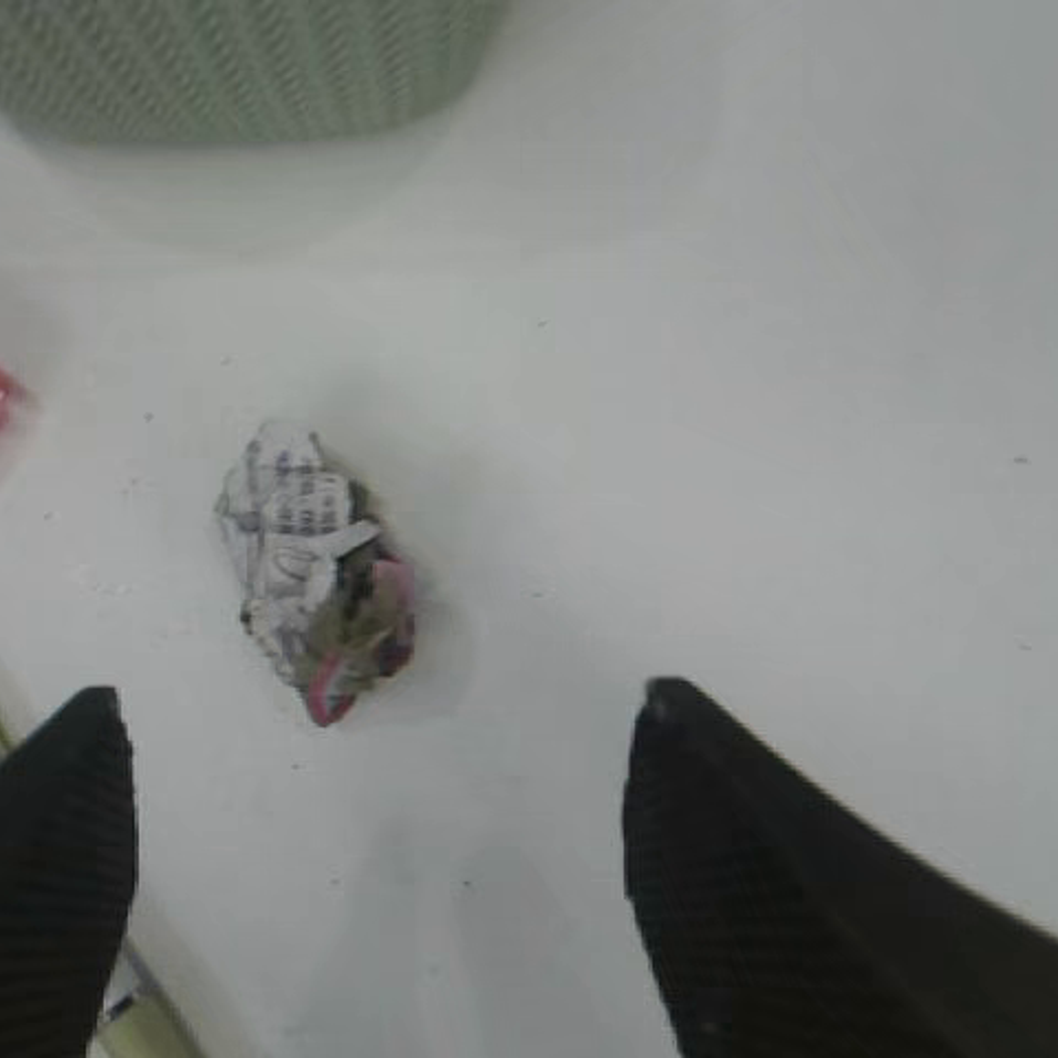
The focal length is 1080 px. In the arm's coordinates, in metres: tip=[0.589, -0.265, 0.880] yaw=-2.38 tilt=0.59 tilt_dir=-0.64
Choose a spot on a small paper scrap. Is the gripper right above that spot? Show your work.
Small paper scrap: pixel (327, 607)
Where the gripper would land: (417, 686)
Offset right in the image ≈ -0.015 m
Offset up in the image ≈ 0.015 m
Image right, in the arm's axes = (cos(yaw), sin(yaw)) = (cos(-2.38), sin(-2.38)) = (-0.724, -0.690)
Image up, in the arm's axes = (-sin(yaw), cos(yaw)) = (0.690, -0.724)
Move = offset right * image right + offset up * image up = -0.015 * (-0.724, -0.690) + 0.015 * (0.690, -0.724) = (0.021, -0.001) m
Goal = tip + move = (0.589, -0.265) + (0.021, -0.001) = (0.610, -0.266) m
Distance to move = sqrt(0.021^2 + (-0.001)^2) = 0.021 m
Lined up (within 0.02 m)? 0.021 >= 0.02, so no
